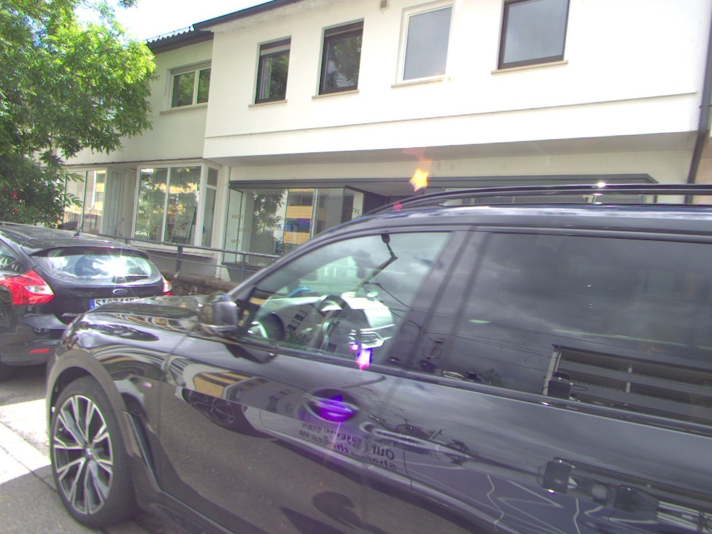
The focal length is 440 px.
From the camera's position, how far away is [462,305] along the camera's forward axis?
1.43 metres

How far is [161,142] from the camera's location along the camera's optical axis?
45.2 feet

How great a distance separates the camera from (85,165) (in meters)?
16.2

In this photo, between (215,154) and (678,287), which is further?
(215,154)

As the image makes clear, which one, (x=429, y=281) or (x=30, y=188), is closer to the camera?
(x=429, y=281)

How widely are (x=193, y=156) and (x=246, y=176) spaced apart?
7.46 ft

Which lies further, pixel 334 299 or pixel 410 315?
pixel 410 315

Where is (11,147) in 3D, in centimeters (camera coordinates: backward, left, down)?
(-969, 728, -242)

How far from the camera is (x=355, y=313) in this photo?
2236 millimetres

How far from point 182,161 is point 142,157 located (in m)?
3.12

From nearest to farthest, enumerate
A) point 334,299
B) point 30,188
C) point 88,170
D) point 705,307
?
point 705,307 → point 334,299 → point 30,188 → point 88,170

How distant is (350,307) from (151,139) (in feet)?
46.1

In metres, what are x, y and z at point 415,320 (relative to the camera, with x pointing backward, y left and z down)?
(-3.12, -0.43, 0.37)

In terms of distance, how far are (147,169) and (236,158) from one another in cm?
411

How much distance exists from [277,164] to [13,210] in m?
5.97

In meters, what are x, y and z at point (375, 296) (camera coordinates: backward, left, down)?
(-3.37, -0.15, 0.22)

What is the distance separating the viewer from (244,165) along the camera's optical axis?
37.6 feet

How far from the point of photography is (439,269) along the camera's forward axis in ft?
4.92

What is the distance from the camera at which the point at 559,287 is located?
1.24 m

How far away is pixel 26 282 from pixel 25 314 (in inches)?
14.8

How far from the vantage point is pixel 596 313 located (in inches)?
47.8

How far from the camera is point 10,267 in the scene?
4.30 metres

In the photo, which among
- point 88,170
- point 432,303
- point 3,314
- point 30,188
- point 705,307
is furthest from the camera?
point 88,170
